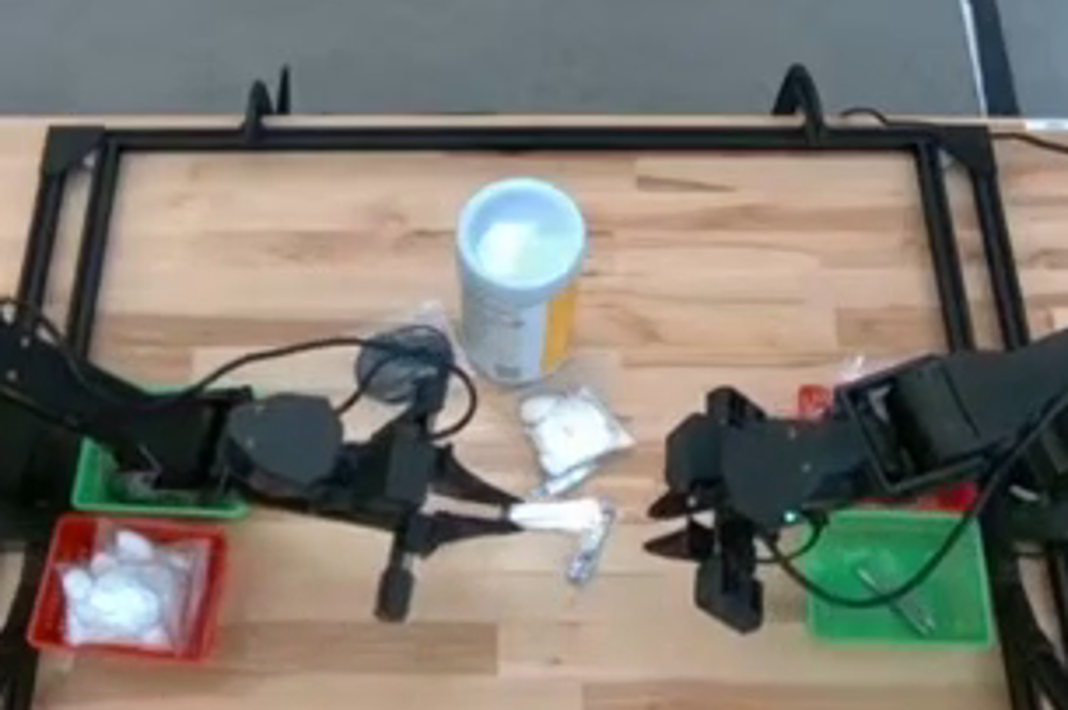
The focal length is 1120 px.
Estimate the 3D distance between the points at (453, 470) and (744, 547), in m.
0.22
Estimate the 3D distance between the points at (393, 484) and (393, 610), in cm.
9.5
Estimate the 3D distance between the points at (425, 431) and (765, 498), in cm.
27.3
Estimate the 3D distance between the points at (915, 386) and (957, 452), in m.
0.05
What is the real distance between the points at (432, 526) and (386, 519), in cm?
3.6
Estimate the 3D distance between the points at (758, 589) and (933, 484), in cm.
14.7
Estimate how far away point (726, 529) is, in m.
0.79
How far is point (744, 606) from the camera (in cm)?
74.7
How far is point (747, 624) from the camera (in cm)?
75.3
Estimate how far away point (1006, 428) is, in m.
0.67
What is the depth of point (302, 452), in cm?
73.3
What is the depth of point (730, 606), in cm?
74.2
